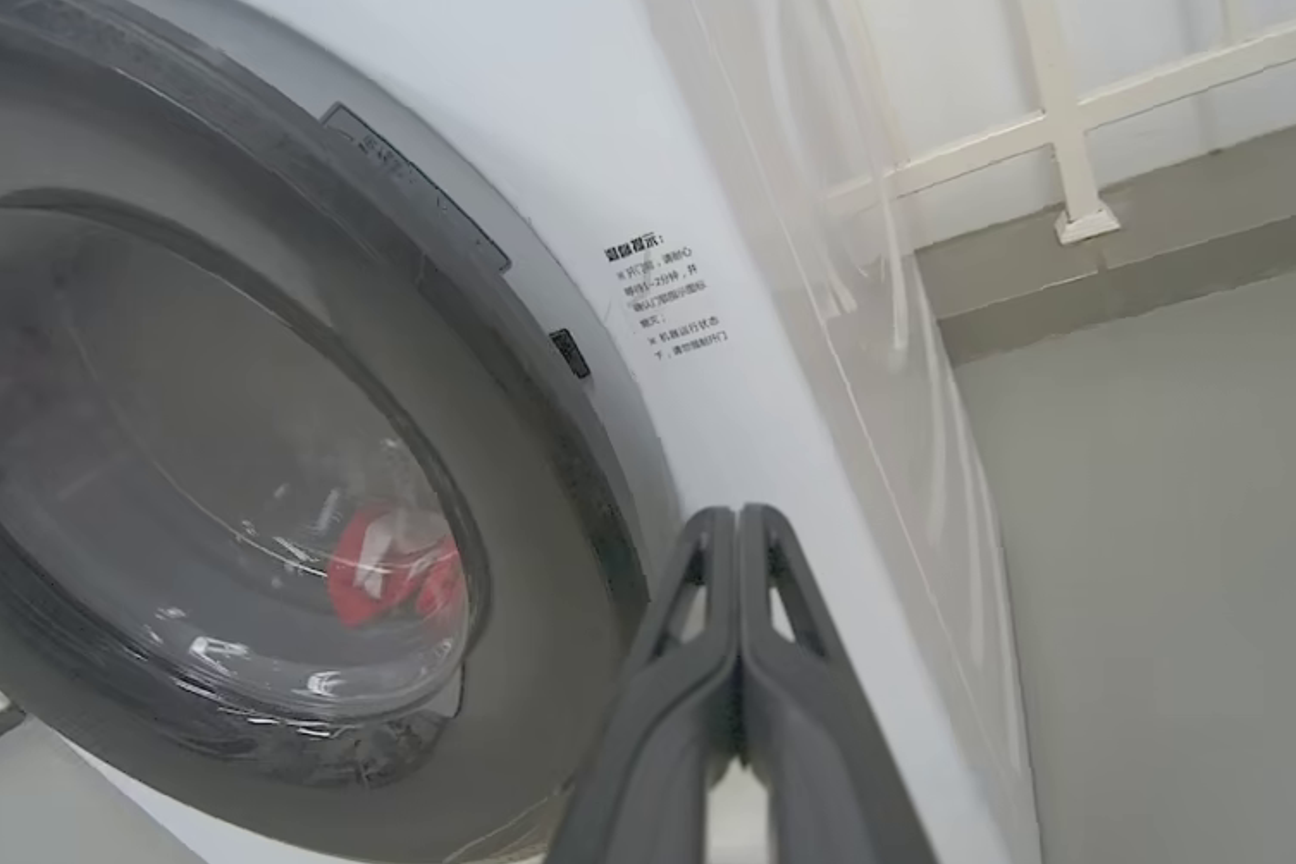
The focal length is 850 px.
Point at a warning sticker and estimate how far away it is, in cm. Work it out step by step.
Location: (663, 281)
Endpoints: (644, 235), (687, 353)
Apparent size = √((687 - 644)² + (353 - 235)²) = 126 px
Actual size ≈ 4.6 cm
Distance from the camera = focal length · actual size / apparent size = 850 · 4.6 / 126 = 31.0 cm
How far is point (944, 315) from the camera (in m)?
1.17
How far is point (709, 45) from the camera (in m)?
0.31
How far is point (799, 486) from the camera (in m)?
0.34
